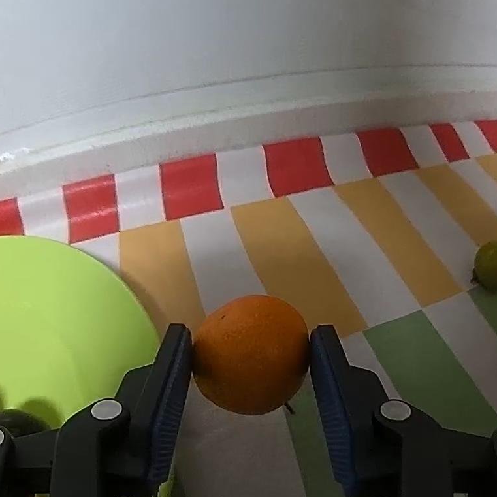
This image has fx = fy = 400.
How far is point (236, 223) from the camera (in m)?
0.238
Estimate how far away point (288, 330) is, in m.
0.117
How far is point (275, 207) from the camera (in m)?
0.249
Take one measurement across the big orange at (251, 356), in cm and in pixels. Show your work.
Real size ≈ 3.8 cm
Opposite edges: (251, 294), (251, 415)
Size in pixels = 415 - 294 = 121 px
